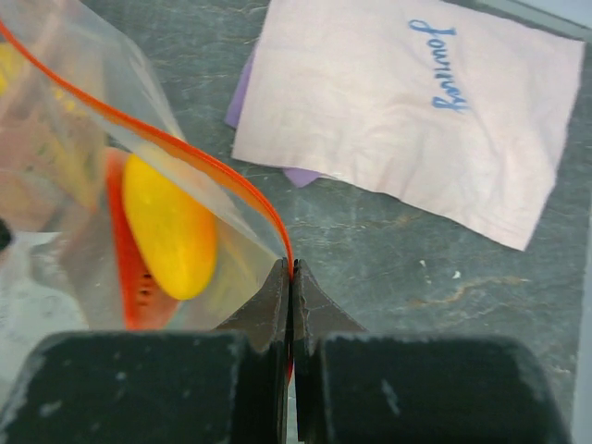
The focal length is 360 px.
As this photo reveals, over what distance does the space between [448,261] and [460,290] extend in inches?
1.52

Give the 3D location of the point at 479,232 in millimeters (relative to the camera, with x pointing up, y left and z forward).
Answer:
(-12, -228, 446)

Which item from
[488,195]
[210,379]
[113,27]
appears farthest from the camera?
[488,195]

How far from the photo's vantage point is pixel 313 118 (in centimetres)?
42.1

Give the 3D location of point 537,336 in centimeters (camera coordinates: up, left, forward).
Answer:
(-14.1, -30.3, 44.7)

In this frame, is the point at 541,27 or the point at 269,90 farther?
the point at 541,27

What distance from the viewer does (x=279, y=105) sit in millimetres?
419

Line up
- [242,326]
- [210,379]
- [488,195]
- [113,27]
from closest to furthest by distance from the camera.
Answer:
[210,379], [242,326], [113,27], [488,195]

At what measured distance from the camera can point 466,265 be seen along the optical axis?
0.442m

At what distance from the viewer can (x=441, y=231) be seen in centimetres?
44.2

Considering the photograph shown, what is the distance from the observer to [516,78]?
0.457 metres

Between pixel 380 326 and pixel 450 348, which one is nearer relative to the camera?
pixel 450 348

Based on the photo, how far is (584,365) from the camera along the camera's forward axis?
1.483ft

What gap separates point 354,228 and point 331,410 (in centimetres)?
39.8

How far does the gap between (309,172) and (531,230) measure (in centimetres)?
29.3

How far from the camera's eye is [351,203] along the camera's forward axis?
0.426 metres

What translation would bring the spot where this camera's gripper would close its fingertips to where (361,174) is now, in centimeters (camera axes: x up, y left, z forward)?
(7.4, -7.8, 27.3)

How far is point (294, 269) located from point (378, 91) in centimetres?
36.0

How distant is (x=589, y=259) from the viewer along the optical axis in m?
0.476

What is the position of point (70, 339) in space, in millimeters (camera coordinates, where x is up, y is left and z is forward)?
(-11, 21, 34)

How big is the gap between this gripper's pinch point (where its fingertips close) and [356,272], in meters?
0.280

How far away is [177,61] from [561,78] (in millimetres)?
489

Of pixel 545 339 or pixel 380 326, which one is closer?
pixel 380 326

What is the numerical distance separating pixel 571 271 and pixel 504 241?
4.23 inches

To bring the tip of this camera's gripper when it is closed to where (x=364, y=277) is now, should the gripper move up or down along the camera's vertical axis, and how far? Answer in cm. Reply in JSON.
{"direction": "down", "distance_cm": 4.5}

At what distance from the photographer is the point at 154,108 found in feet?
1.306

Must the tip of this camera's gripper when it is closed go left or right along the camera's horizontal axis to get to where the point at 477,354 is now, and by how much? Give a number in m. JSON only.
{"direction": "right", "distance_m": 0.018}
